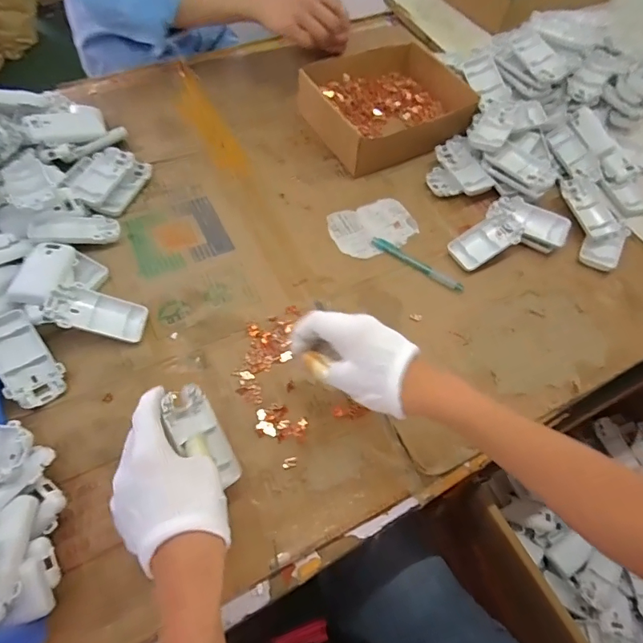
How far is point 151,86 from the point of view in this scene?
2.313 ft

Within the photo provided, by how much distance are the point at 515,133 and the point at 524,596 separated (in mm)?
601

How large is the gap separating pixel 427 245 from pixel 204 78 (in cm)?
47.5

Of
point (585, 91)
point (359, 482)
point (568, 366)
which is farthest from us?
point (585, 91)

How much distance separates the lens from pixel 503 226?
0.582 m

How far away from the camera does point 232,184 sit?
612mm

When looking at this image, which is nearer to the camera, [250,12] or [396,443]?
[396,443]

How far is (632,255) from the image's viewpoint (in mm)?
599

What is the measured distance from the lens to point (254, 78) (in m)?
0.742

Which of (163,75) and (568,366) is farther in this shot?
(163,75)

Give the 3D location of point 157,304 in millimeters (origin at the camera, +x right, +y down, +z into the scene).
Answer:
(-186, -20, 514)

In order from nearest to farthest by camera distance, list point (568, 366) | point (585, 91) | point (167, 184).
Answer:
point (568, 366)
point (167, 184)
point (585, 91)

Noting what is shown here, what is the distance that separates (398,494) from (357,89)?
0.584 meters

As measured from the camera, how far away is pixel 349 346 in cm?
37.7

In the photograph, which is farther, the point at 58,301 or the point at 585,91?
the point at 585,91

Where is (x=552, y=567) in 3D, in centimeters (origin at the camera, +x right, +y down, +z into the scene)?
(34.5, 36.8, 67.8)

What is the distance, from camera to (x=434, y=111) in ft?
2.295

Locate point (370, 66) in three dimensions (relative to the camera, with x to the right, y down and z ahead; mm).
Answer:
(76, -394, 699)

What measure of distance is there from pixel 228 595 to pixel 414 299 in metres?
0.357

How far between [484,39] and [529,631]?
2.958 feet

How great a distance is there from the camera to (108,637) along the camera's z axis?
371 mm

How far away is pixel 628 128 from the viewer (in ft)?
2.285

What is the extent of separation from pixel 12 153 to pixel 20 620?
51.6cm
